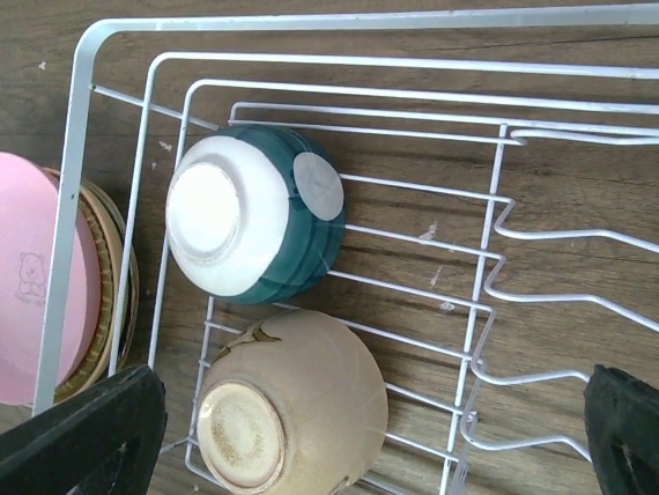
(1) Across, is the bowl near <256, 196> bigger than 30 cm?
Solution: no
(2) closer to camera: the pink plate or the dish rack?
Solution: dish rack
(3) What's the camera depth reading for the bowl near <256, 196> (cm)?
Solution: 23.9
